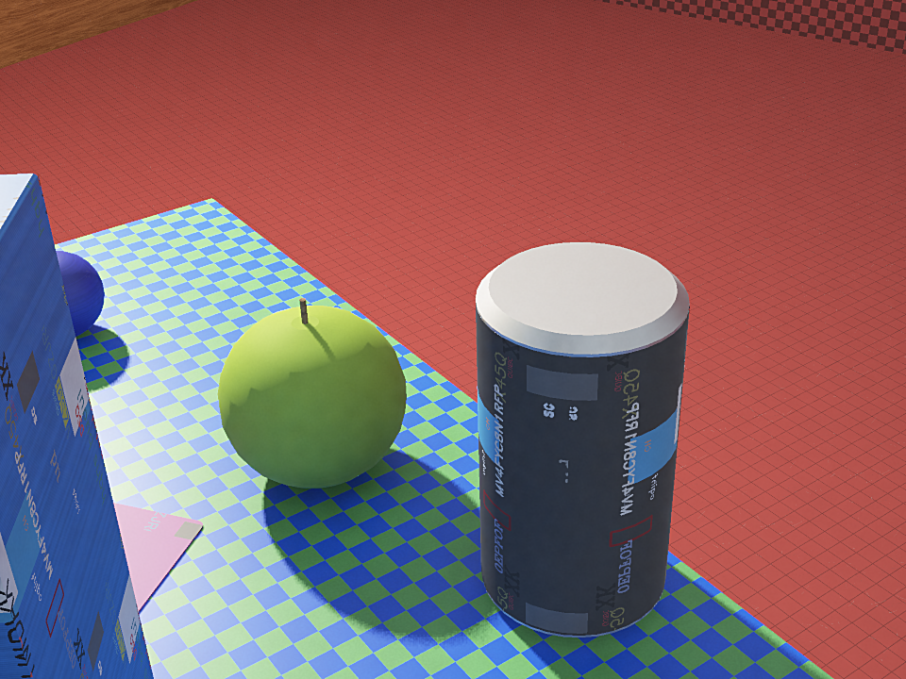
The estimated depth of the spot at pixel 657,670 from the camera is 400 mm.
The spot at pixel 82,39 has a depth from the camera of 3311 mm.
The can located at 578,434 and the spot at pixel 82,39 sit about 3244 mm from each other.
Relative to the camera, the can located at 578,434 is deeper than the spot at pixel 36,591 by 121 mm.
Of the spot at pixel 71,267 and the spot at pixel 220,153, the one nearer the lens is the spot at pixel 71,267.
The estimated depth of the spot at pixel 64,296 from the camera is 271 mm.
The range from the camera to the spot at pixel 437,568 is 445 mm.
